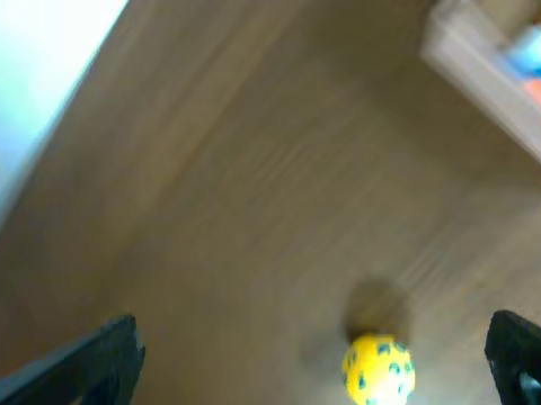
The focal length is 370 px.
how far sideways is the yellow ball from the tool tip
=> right 53 mm
How far to go forward till I'm level with the yellow ball?
=> 149 mm
How far up or down in the gripper frame must the TCP shift to be aligned with the yellow ball?
=> down 193 mm
